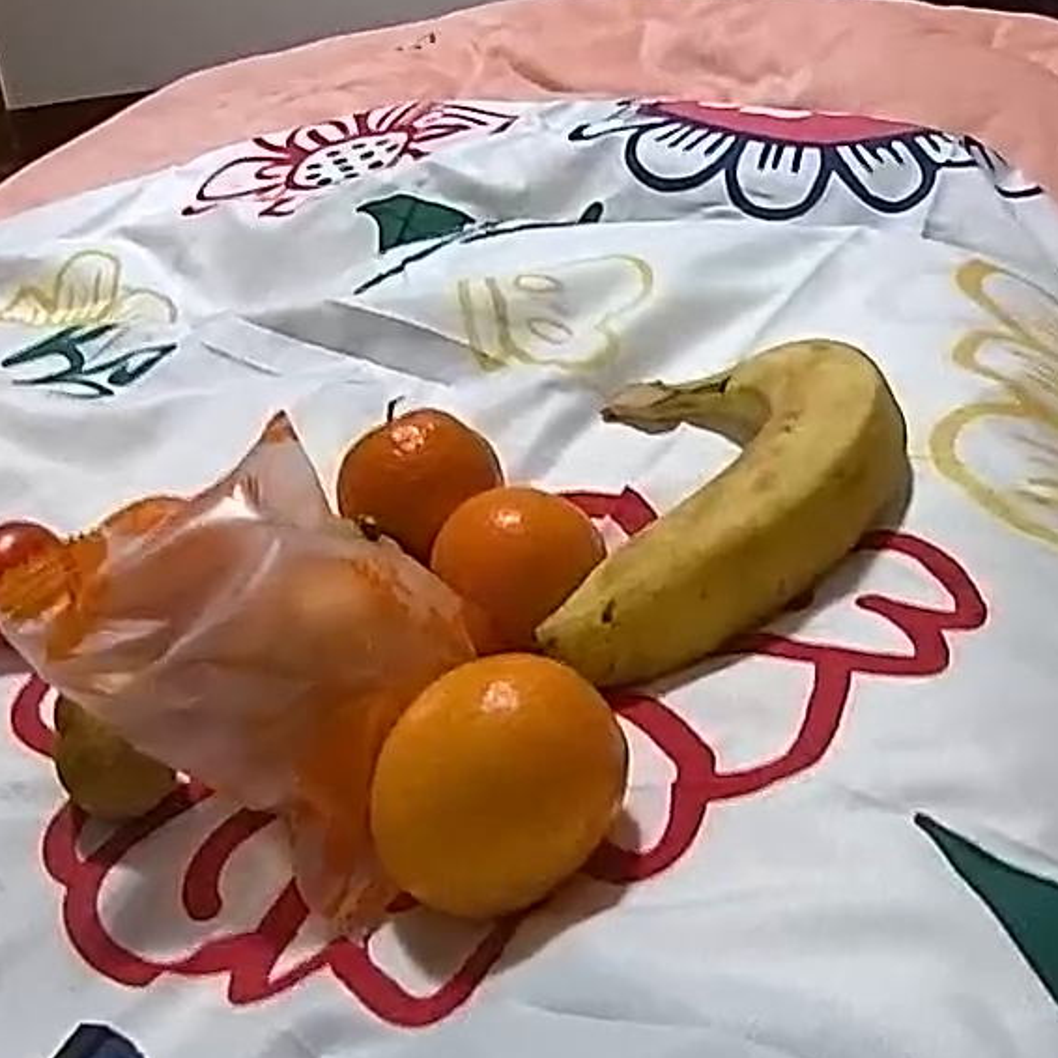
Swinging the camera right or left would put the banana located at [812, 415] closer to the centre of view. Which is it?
right
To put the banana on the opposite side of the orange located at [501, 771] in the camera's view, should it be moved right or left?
left
